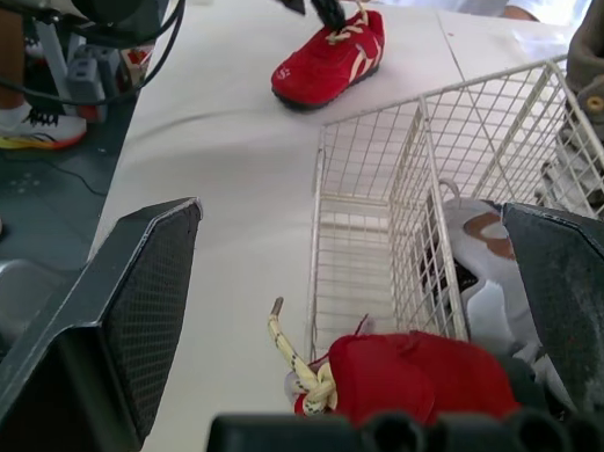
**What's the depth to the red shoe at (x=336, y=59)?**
19.1 in

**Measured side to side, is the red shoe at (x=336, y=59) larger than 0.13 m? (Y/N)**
N

